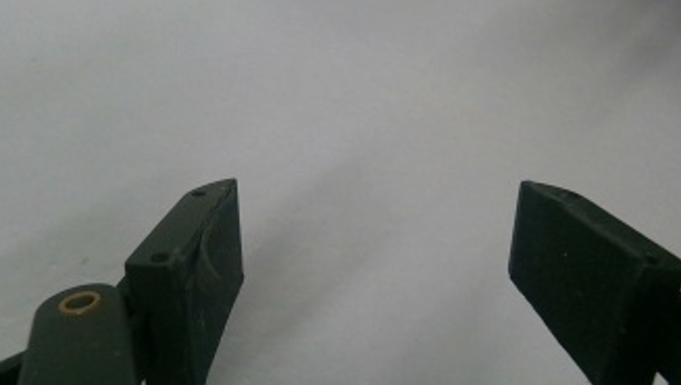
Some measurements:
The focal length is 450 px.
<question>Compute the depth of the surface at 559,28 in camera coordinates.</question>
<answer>9.1 inches</answer>
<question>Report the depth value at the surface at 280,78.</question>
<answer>6.5 inches</answer>
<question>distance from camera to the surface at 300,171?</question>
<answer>5.9 inches</answer>
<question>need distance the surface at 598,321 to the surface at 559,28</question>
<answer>7.8 inches</answer>
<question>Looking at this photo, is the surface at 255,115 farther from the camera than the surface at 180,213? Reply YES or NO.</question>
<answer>YES</answer>
